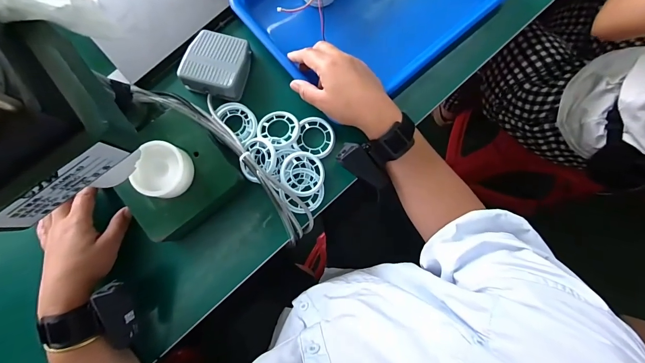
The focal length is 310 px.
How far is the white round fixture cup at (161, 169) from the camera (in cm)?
35.2
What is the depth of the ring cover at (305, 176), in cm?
39.6
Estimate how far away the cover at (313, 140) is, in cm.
40.9
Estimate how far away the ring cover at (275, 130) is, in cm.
40.3
